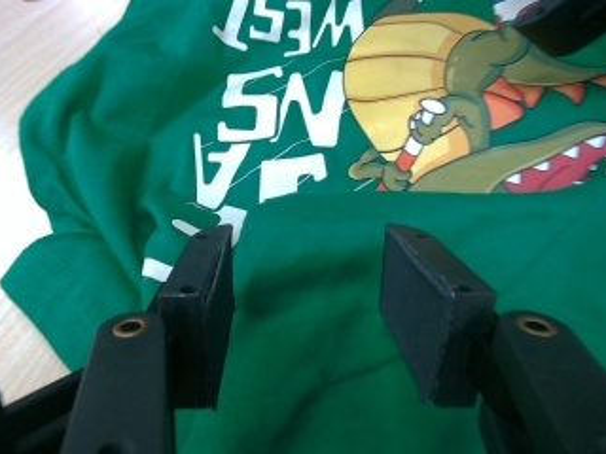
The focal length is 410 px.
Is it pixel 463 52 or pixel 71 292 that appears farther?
pixel 463 52

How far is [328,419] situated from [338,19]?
19.0cm

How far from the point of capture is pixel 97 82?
0.583 ft

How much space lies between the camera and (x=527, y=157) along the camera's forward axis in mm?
158

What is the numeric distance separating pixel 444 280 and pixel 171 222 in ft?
0.344

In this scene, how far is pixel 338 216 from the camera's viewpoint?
13.5 centimetres

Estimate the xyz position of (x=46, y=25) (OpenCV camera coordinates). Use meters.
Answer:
(-0.175, -0.138, 0.267)

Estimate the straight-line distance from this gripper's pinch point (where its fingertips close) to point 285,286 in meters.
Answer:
0.014

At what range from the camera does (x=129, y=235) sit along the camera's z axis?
14.8 centimetres

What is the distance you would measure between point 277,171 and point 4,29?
0.832ft

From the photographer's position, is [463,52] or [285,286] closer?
[285,286]

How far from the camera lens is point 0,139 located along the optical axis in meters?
0.212

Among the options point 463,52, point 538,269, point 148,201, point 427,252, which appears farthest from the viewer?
point 463,52

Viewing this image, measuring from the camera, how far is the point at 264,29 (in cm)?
20.6

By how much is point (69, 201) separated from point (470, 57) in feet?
0.597

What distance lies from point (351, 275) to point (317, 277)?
0.033 feet

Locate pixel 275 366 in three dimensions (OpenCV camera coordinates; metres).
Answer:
(-0.007, 0.036, 0.106)

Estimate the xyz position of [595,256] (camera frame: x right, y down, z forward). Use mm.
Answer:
(80, 8, 118)

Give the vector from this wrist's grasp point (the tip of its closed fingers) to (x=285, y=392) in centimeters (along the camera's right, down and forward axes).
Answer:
(-0.6, 3.4, -1.2)

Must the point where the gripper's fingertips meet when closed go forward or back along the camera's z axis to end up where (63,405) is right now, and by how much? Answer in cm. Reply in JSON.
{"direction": "back", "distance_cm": 5.2}

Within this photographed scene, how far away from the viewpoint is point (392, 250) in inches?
3.81

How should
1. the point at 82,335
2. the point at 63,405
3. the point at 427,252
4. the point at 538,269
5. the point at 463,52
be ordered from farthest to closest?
1. the point at 463,52
2. the point at 82,335
3. the point at 538,269
4. the point at 427,252
5. the point at 63,405

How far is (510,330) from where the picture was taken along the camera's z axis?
0.216 feet

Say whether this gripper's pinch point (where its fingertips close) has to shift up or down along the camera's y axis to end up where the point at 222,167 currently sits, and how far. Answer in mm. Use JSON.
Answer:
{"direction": "up", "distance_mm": 33}

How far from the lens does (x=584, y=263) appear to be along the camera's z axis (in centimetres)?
11.1

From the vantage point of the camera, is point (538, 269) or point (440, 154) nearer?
point (538, 269)
